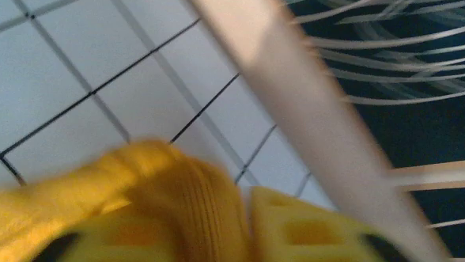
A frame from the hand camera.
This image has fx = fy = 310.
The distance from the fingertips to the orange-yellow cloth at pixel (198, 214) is 1.4 cm.
